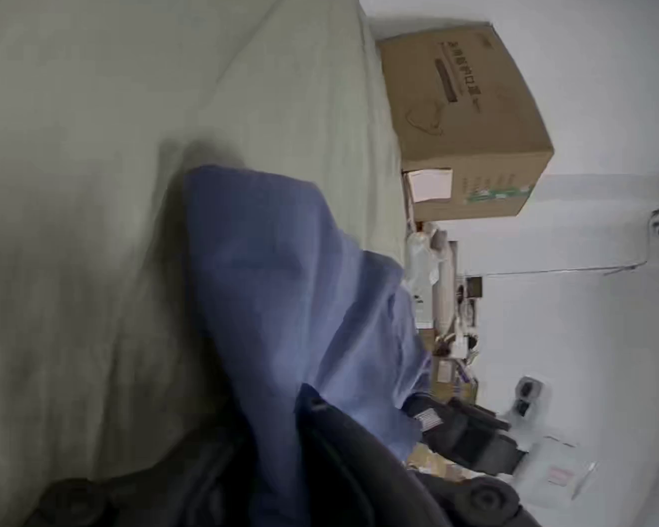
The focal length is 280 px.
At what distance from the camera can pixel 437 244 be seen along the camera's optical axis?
1304mm

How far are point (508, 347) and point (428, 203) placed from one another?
2.371m

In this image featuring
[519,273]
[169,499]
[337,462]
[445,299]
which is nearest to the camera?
[169,499]

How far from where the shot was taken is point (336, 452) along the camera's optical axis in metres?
0.065

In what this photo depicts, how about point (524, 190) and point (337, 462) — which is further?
point (524, 190)

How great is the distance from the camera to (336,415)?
0.262ft

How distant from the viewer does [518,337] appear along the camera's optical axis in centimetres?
251.4

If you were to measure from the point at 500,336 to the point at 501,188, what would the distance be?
2.311 m

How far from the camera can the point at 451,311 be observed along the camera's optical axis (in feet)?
4.289

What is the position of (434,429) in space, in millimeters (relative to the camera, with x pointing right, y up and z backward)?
(94, -137, -206)

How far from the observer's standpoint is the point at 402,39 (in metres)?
0.868

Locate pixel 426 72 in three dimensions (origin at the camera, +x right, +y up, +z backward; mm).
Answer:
(360, 647, -811)

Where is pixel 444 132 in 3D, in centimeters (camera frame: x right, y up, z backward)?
(35.5, 38.7, -76.1)

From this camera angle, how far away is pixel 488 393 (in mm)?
2498

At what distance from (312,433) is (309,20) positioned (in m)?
0.278

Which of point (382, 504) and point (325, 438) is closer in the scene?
point (382, 504)

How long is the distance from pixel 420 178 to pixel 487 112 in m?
0.312

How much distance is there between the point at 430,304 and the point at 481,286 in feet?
7.710

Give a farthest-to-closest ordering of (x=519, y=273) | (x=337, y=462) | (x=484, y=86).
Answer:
(x=519, y=273) > (x=484, y=86) > (x=337, y=462)

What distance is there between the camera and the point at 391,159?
1.825ft

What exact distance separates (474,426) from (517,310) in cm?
303.5

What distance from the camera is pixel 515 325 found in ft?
8.375

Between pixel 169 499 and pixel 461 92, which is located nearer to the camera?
pixel 169 499
